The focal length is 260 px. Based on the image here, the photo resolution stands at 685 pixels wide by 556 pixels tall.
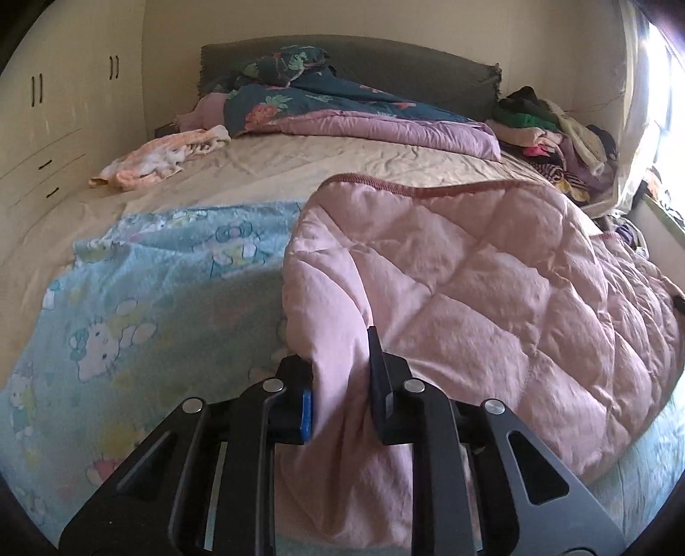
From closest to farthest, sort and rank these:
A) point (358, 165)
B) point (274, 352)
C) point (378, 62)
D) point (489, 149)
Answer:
point (274, 352), point (358, 165), point (489, 149), point (378, 62)

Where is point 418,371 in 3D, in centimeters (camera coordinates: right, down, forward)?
(4.3, 5.6, 13.7)

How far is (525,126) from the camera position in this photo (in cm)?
113.6

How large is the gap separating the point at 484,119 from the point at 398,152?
125.2 cm

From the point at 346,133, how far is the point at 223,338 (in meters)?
0.92

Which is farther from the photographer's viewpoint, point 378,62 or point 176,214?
point 378,62

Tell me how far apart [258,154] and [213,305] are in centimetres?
62.0

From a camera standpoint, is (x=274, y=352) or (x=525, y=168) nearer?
(x=274, y=352)

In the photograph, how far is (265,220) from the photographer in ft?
1.18

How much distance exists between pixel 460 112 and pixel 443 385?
6.295 ft

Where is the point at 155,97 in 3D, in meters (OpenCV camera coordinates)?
(-1.635, -1.536, 1.474)

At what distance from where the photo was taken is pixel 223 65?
124.3 cm

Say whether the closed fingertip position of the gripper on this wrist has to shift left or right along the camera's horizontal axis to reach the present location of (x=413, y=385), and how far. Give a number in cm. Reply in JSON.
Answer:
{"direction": "right", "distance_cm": 2.2}

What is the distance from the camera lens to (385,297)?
0.565 ft

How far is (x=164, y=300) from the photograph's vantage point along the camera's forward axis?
9.51 inches

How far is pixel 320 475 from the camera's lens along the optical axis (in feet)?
0.24

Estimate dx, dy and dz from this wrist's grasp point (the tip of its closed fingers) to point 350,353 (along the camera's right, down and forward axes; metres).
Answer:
(0.004, -0.004, -0.034)

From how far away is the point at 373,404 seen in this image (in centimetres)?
7.4

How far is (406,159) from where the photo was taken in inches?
29.64

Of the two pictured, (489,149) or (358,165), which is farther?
(489,149)

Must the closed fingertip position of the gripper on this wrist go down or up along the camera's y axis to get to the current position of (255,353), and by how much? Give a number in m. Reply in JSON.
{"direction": "down", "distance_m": 0.034}

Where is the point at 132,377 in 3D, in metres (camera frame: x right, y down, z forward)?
(-0.191, 0.096, 0.168)

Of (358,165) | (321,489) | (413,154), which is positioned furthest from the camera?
(413,154)

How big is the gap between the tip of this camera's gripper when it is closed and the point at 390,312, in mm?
48

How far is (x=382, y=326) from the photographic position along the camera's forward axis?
16.0 cm

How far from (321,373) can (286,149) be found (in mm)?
817

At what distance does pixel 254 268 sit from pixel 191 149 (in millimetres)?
720
